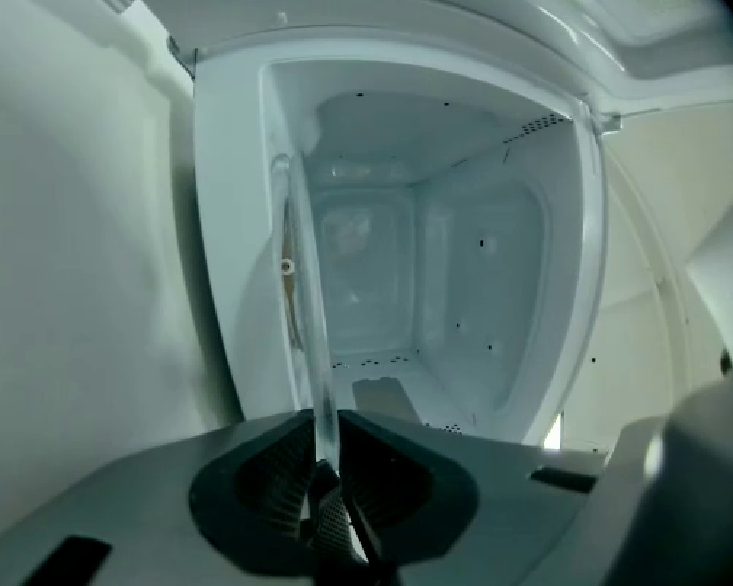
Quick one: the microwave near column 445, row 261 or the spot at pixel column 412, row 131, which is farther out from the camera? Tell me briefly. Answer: The microwave near column 445, row 261 is more distant.
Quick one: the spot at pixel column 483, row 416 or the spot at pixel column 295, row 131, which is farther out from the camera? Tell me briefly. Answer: The spot at pixel column 483, row 416 is more distant.
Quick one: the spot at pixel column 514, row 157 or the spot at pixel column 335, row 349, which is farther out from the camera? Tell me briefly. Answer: The spot at pixel column 335, row 349 is more distant.
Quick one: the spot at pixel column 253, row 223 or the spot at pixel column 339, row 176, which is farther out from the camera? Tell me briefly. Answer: The spot at pixel column 339, row 176 is more distant.
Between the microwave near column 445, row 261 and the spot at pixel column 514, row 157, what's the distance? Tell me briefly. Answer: Straight line: 7.1 inches.
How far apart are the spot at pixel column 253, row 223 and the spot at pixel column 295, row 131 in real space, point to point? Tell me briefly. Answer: Close to 4.1 inches.
